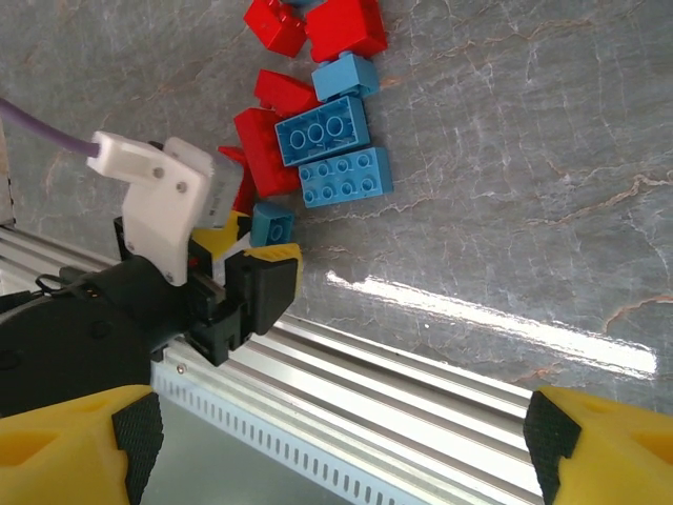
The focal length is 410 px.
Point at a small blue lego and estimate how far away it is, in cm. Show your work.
Pixel: (332, 128)
Edges: (314, 108), (330, 154)
Size in the image = √((330 − 314)² + (154 − 108)²) = 49 px
True size ≈ 3.4 cm
Depth = focal length × true size / size in the image = 410 × 3.4 / 49 = 28.4 cm
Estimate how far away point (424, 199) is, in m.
0.280
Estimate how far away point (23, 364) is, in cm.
12.9
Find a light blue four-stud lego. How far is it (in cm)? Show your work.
Pixel: (351, 74)
Edges: (312, 79), (376, 72)
Size in the image = √((376 − 312)² + (79 − 72)²) = 64 px
True size ≈ 4.3 cm
Depth = focal length × true size / size in the image = 410 × 4.3 / 64 = 27.5 cm
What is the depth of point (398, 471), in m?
0.335
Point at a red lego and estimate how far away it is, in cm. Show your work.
Pixel: (274, 179)
Edges: (253, 108), (281, 194)
Size in the image = √((281 − 253)² + (194 − 108)²) = 90 px
True size ≈ 6.6 cm
Depth = focal length × true size / size in the image = 410 × 6.6 / 90 = 30.1 cm
